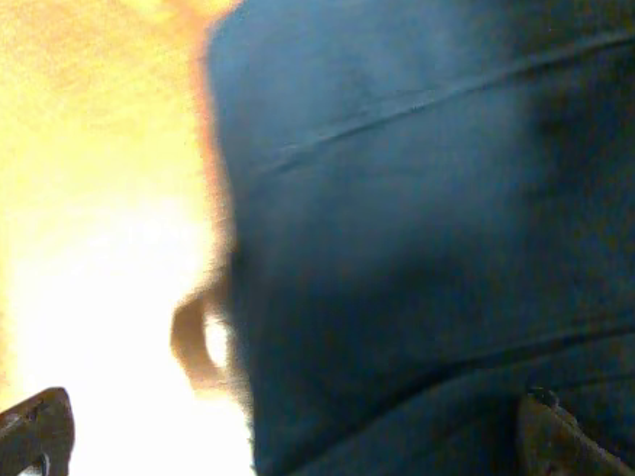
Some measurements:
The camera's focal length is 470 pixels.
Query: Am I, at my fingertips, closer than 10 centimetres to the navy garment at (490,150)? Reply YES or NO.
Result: YES.
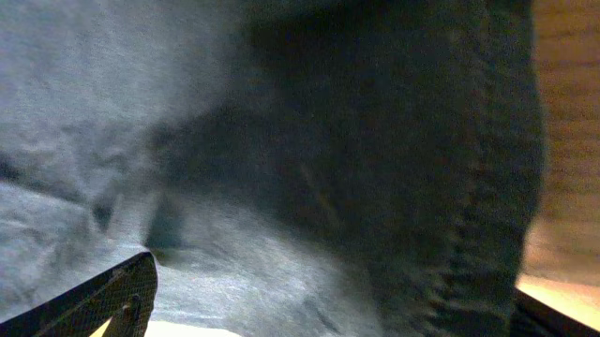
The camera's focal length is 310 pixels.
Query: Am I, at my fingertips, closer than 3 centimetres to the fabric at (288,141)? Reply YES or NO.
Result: NO.
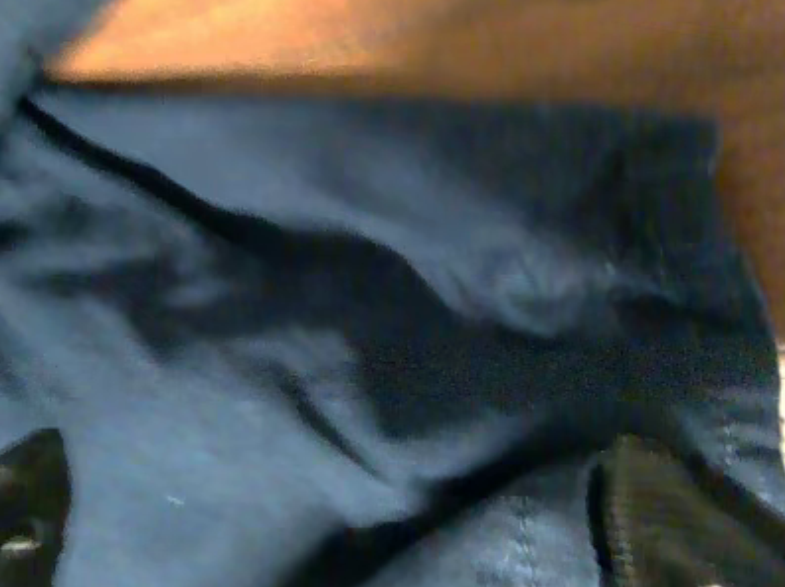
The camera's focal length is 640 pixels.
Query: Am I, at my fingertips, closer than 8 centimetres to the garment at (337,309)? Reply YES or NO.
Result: YES.
